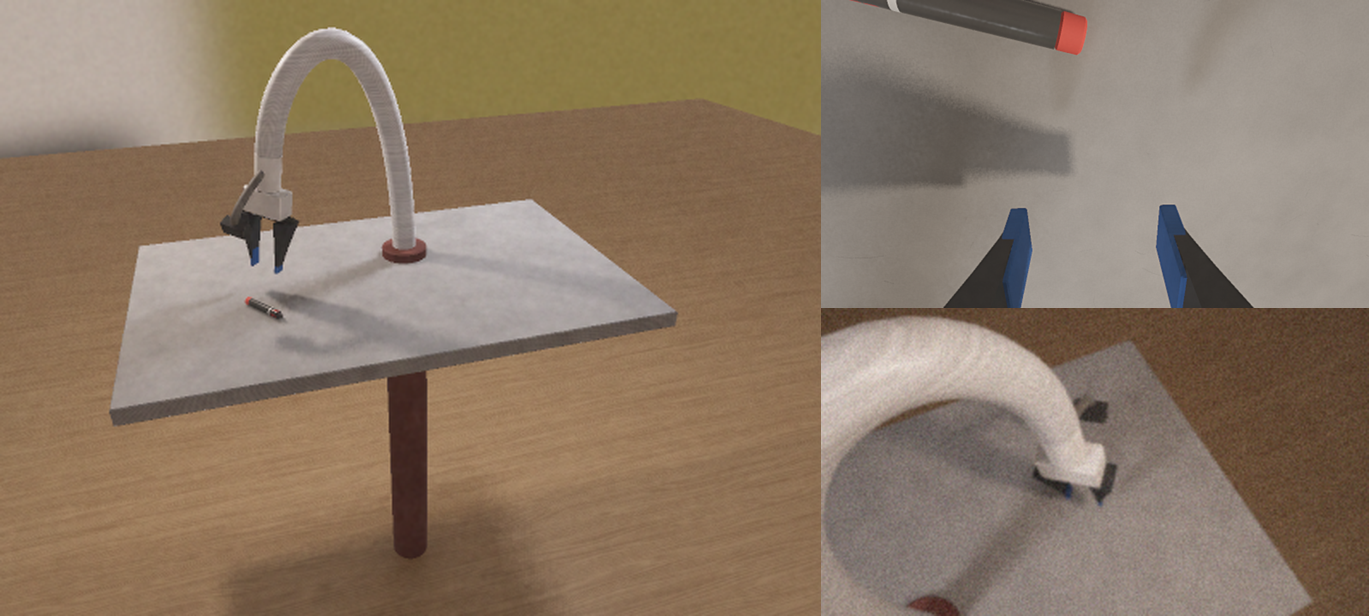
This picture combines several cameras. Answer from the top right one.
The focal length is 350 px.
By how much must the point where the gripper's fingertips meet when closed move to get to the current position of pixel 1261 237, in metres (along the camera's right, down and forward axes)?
(0.094, 0.021, 0.073)

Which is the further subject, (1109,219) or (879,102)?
(1109,219)

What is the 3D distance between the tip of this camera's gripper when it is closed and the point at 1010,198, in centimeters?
5.6

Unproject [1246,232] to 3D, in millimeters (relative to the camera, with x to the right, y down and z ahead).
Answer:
(84, 43, 192)

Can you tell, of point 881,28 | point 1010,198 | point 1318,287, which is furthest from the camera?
point 1318,287

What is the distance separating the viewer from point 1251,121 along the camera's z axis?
0.163 m

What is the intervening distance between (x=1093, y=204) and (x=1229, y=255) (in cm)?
8.9

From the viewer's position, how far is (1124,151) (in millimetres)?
160

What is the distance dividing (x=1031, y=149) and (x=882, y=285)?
10.3 centimetres

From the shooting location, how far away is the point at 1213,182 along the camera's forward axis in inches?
6.86

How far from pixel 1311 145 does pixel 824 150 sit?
22.1cm

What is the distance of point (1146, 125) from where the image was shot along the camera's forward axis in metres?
0.156

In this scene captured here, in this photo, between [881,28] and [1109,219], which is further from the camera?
[1109,219]

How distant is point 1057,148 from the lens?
0.154 metres

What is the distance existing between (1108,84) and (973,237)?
9.7cm

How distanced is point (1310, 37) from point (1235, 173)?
0.227ft

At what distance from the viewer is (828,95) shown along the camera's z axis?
0.431 feet

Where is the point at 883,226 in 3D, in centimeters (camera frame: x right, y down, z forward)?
(-9.6, 3.3, 15.7)

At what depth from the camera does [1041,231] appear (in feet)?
0.562

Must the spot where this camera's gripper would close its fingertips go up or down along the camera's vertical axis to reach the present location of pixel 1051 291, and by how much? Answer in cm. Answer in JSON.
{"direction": "down", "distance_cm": 4.9}

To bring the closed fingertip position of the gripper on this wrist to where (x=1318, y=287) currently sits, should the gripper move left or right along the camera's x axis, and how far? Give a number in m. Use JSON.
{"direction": "right", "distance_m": 0.143}

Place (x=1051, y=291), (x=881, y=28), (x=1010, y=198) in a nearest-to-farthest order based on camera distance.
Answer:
1. (x=881, y=28)
2. (x=1010, y=198)
3. (x=1051, y=291)

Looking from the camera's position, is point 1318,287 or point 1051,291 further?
point 1318,287

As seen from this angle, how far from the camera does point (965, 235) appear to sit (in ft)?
0.544

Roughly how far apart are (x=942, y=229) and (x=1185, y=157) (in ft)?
0.395

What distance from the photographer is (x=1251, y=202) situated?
0.602 ft

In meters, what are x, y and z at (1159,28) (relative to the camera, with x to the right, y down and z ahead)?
(0.026, -0.051, 0.139)
